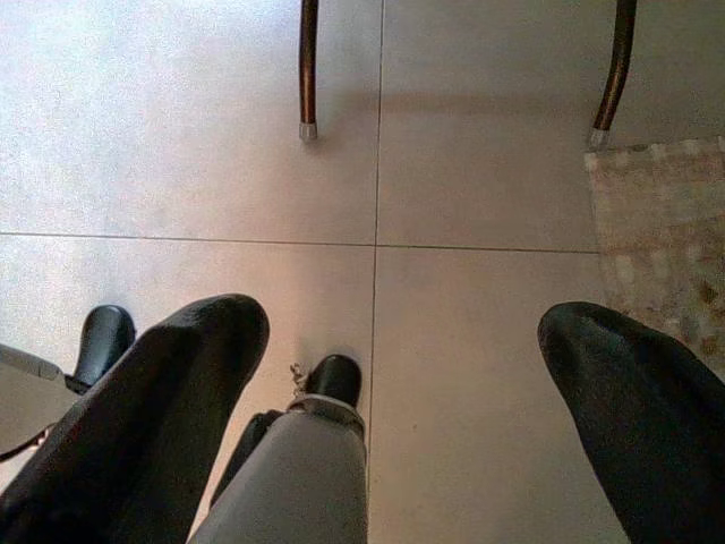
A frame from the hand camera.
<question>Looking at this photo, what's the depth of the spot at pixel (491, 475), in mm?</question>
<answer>630 millimeters</answer>
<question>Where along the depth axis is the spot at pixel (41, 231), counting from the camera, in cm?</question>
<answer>65.5 centimeters</answer>
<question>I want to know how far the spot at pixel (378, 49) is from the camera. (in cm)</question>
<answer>67.0 centimeters</answer>
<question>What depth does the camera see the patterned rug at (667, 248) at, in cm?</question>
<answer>65.6 centimeters</answer>
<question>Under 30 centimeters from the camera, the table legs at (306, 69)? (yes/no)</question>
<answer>No</answer>
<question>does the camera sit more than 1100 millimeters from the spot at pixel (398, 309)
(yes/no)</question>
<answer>No</answer>
